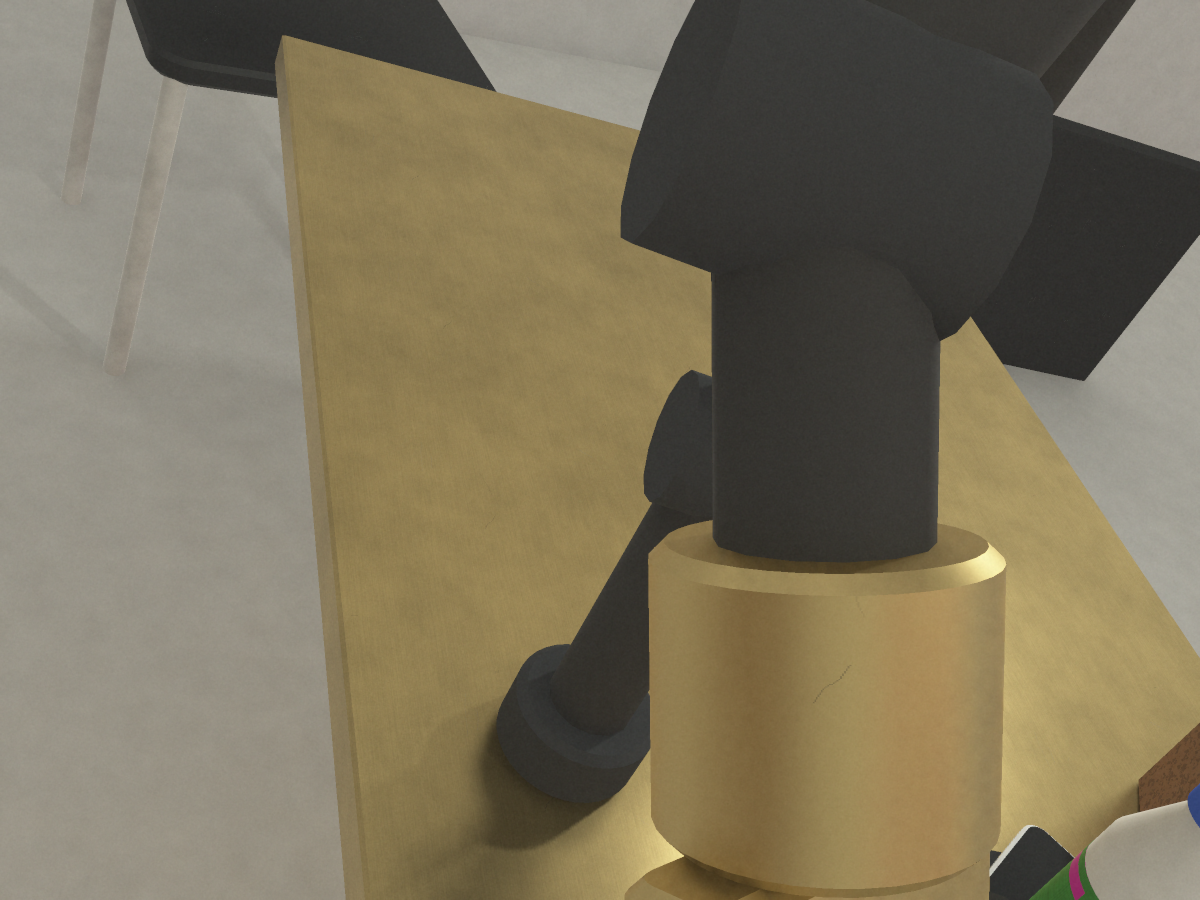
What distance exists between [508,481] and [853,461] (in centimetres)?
54.0

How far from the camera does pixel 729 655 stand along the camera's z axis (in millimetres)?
223

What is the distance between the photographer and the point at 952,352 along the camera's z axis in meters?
1.100

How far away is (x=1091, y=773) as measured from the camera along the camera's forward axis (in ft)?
2.507

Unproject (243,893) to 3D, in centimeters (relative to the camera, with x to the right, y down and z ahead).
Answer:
(-34.0, 42.3, 126.0)

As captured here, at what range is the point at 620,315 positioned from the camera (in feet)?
3.077

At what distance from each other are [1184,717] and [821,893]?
2.328ft

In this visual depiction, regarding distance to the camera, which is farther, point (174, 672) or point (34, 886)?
point (174, 672)

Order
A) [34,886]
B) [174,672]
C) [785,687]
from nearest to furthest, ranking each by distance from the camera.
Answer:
[785,687] < [34,886] < [174,672]

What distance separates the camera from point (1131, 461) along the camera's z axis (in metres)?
2.659

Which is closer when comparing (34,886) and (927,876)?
(927,876)

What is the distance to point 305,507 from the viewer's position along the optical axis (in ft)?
5.478

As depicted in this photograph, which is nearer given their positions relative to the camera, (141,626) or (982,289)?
(982,289)

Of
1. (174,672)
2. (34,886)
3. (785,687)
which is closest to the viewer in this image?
(785,687)

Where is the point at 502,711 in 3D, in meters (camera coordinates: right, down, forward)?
(-0.045, 0.121, 0.612)

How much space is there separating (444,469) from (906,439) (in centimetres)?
53.3

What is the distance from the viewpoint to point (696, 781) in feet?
0.757

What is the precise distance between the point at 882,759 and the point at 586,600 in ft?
1.618

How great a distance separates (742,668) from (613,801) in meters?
0.413

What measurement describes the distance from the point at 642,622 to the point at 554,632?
5.51 inches

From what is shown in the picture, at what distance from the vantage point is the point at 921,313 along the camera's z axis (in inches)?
8.95

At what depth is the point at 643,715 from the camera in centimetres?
61.3

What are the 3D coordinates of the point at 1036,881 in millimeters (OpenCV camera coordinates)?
(221, 218, 669)
